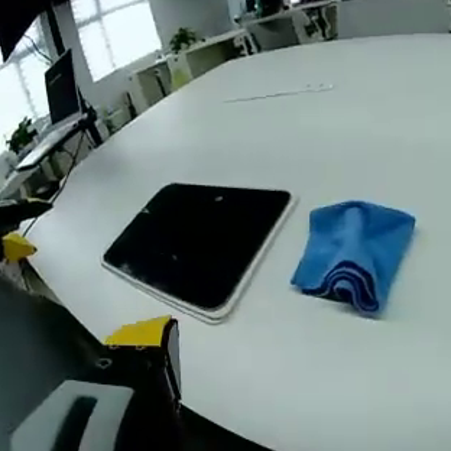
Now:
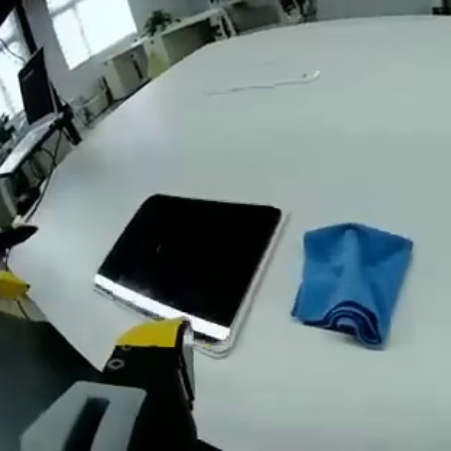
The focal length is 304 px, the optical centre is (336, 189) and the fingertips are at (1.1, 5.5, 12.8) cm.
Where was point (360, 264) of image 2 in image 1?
[362, 237]
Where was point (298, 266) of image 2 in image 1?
[301, 241]
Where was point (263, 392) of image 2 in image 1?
[255, 359]
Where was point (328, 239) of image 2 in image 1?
[332, 215]
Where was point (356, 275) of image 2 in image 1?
[357, 246]
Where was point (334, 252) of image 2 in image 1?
[337, 226]
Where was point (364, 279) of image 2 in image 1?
[365, 251]
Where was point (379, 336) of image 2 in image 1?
[376, 302]
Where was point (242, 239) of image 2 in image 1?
[250, 220]
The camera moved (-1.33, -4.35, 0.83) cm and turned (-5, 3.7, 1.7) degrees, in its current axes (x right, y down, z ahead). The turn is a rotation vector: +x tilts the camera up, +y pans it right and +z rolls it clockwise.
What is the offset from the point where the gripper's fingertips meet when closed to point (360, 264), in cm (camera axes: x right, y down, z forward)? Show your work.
Match in image 1: (362, 237)
Lens distortion: small
Without the rotation = (362, 237) rotated by (5, -3.7, -1.7) degrees = (343, 209)
Parallax in y = 209 − 264 = -55 px
Pixels from centre = 209 − 189 = 20 px
Depth = (focal length × move down − pixels from centre × move ahead) ÷ parallax = (304 × (-4.35) − 20 × 0.83) ÷ (-55) = (-1322.4 − 16.6) ÷ (-55) = -1339 ÷ (-55) = 24.3 cm
Right of the camera ≈ 2.0 cm
Down from the camera ≈ 6.2 cm
From the fingertips = (right, down, depth) − fingertips = (2.0, 6.2, 24.3) − (1.1, 5.5, 12.8) = (0.9, 0.7, 11.5) cm
Between the fingers? no
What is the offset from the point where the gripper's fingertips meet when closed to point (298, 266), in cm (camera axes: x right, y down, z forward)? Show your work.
Match in image 1: (301, 241)
Lens distortion: small
Without the rotation = (301, 241) rotated by (5, -3.7, -1.7) degrees = (283, 216)
Parallax in y = 216 − 266 = -50 px
Pixels from centre = 216 − 189 = 27 px
Depth = (focal length × move down − pixels from centre × move ahead) ÷ parallax = (304 × (-4.35) − 27 × 0.83) ÷ (-50) = (-1322.4 − 22.41) ÷ (-50) = -1344.81 ÷ (-50) = 26.9 cm
Right of the camera ≈ -3.4 cm
Down from the camera ≈ 7.0 cm
From the fingertips = (right, down, depth) − fingertips = (-3.4, 7.0, 26.9) − (1.1, 5.5, 12.8) = (-4.5, 1.5, 14.1) cm
Between the fingers? no
